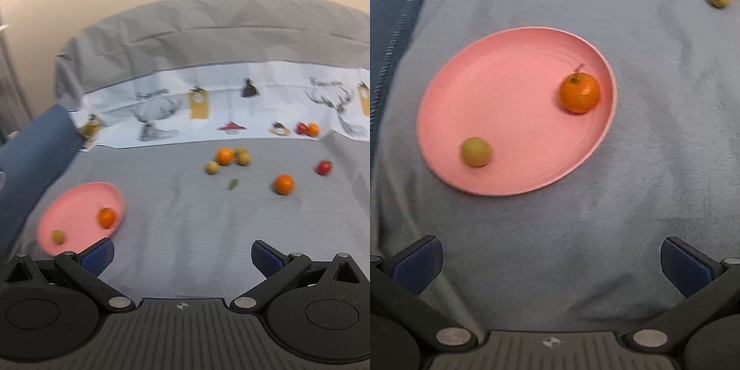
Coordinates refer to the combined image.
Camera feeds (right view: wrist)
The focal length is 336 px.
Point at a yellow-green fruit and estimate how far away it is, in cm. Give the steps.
Location: (476, 151)
Endpoints: (476, 136), (476, 168)
Apparent size = 168 - 136 = 32 px
Actual size ≈ 3.0 cm
Depth = focal length * actual size / apparent size = 336 * 3.0 / 32 = 31.5 cm
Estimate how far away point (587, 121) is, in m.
0.314
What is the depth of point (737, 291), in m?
0.075
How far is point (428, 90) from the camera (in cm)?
34.2
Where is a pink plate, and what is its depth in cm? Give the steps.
Location: (491, 82)
Endpoints: (418, 144), (614, 78)
Apparent size = sqrt((614 - 418)^2 + (144 - 78)^2) = 207 px
Actual size ≈ 20.2 cm
Depth = focal length * actual size / apparent size = 336 * 20.2 / 207 = 32.8 cm
